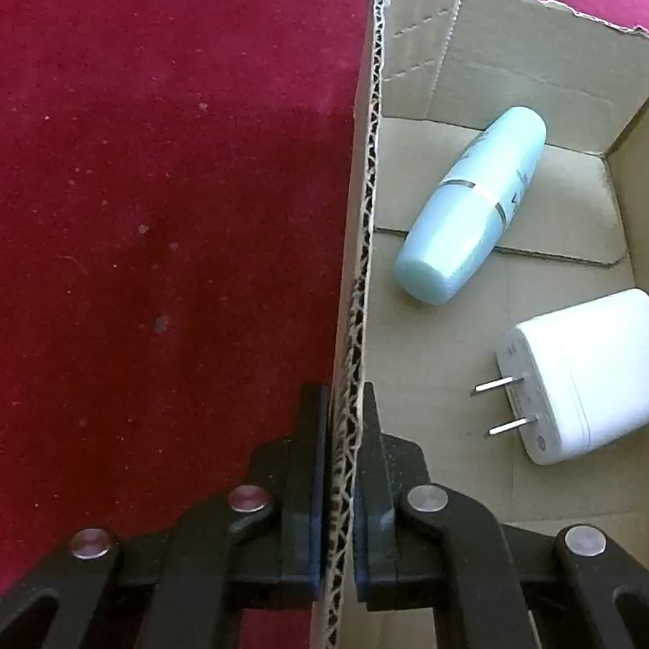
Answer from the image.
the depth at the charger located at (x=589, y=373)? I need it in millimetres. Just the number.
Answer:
126
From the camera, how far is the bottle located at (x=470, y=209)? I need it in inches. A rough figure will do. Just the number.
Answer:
6
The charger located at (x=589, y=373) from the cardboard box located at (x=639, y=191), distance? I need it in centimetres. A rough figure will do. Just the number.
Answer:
9
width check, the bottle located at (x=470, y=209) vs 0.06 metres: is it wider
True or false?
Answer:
False
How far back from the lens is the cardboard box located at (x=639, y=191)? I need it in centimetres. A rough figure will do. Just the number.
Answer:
17
